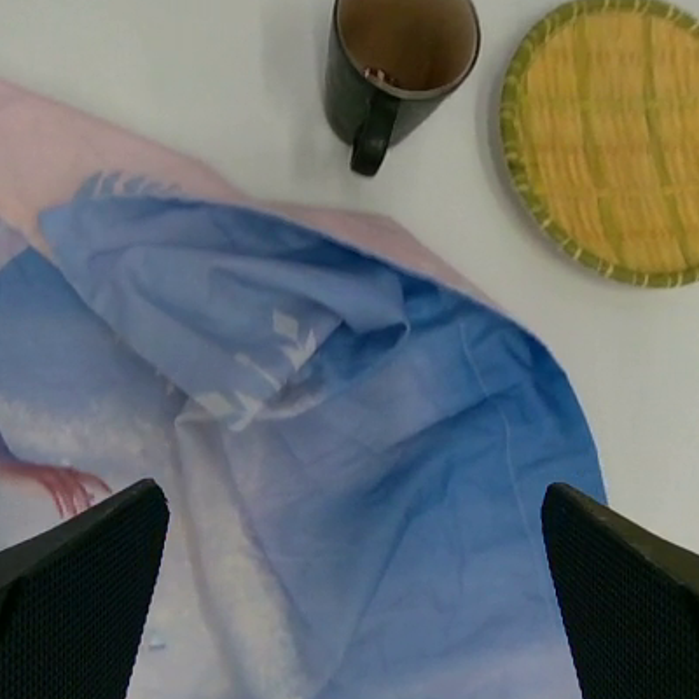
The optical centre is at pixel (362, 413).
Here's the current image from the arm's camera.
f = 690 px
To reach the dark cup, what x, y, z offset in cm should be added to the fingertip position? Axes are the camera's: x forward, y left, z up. (19.6, -2.2, 20.3)
